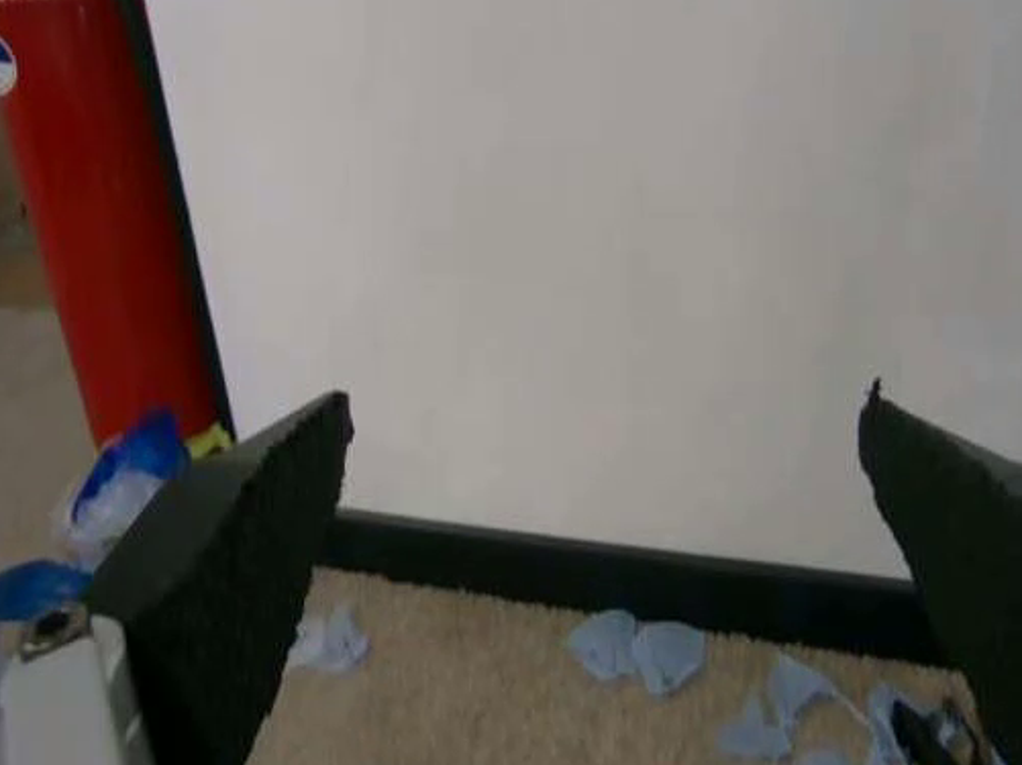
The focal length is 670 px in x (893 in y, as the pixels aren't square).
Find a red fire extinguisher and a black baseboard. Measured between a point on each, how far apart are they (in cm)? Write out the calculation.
Red fire extinguisher: pixel (82, 188), depth ≈ 52.9 cm
Black baseboard: pixel (612, 582), depth ≈ 52.5 cm
Difference across the image ≈ 48.7 cm
Depth difference = 52.9 - 52.5 = 0.4 cm
Total distance = √(difference across the image² + depth difference²) = √(48.7² + 0.4²) = 48.7 cm
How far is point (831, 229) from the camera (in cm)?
41.2
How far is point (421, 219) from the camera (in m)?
0.489
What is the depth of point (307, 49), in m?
0.474
